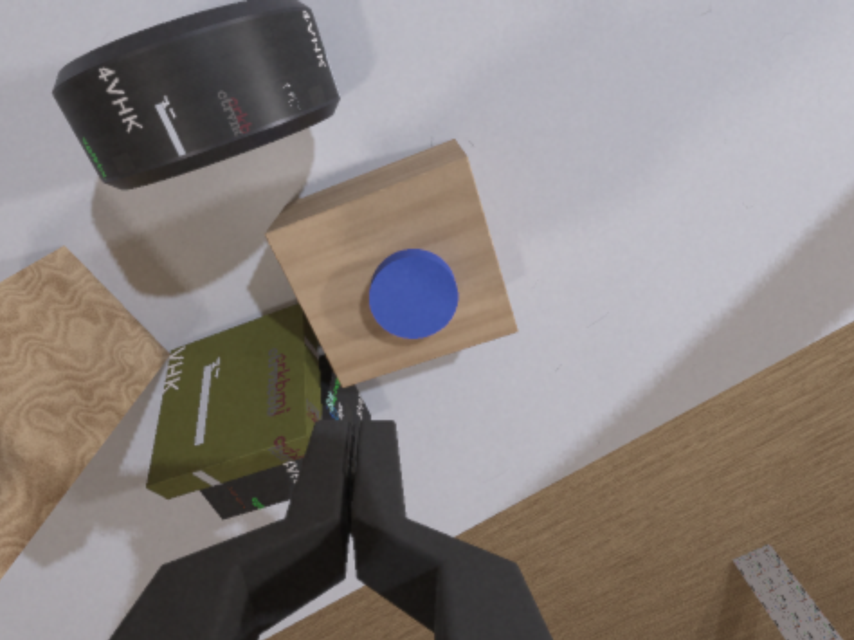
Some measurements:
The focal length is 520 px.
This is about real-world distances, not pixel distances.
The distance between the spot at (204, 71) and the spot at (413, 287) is 0.096 metres.
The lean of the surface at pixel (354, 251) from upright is 90 deg.
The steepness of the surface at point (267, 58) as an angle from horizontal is 46 deg.
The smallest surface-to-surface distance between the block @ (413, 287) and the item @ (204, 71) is 0.028 metres.
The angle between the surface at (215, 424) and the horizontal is 68 deg.
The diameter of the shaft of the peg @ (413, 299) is 0.034 metres.
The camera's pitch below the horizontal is 63 deg.
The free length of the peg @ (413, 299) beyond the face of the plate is 0.009 metres.
